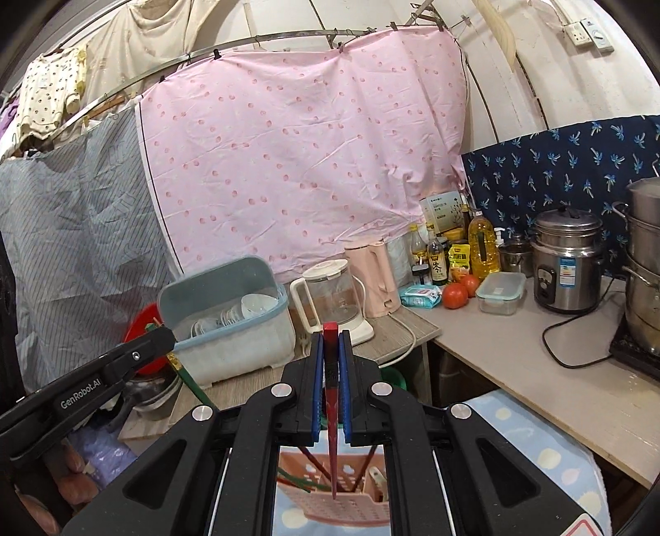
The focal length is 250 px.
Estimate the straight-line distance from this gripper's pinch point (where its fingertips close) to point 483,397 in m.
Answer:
0.503

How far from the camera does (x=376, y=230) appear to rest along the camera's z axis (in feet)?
3.210

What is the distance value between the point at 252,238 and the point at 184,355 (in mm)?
447

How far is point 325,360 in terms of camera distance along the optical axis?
11.4 centimetres

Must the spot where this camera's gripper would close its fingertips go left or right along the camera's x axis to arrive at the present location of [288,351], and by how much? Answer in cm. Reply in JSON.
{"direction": "left", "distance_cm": 12.3}

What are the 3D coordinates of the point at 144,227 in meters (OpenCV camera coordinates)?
(-0.666, -0.178, 0.716)

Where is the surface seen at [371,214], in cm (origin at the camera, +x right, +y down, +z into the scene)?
(14.9, -24.2, 95.0)

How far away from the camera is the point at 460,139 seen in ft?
3.113

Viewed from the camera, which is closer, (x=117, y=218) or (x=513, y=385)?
(x=513, y=385)

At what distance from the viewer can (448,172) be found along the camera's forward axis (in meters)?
1.005

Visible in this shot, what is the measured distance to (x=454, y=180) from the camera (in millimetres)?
1046

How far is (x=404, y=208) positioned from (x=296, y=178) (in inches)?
18.33

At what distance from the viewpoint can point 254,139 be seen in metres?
0.759

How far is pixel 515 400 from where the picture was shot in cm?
38.5

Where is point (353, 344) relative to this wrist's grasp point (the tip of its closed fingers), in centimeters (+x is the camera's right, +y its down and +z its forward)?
(5.7, 14.6, 55.8)

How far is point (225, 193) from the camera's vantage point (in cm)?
78.0

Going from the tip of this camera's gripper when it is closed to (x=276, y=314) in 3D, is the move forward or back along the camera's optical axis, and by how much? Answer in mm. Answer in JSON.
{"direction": "forward", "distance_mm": 514}

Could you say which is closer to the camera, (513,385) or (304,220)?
(513,385)

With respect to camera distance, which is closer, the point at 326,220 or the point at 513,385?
the point at 513,385

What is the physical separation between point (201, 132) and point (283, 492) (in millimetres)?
993

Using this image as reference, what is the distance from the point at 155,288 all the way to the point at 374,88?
3.879ft

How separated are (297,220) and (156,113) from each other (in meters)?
0.704

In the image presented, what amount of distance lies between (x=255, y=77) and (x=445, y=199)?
949 mm

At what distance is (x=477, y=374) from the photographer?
495 mm

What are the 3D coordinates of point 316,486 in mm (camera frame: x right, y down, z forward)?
(-20, 272, 251)

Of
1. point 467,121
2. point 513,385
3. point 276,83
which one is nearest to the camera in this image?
point 513,385

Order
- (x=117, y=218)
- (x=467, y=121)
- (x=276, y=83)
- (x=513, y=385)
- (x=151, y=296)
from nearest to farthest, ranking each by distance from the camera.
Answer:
(x=513, y=385)
(x=117, y=218)
(x=276, y=83)
(x=151, y=296)
(x=467, y=121)
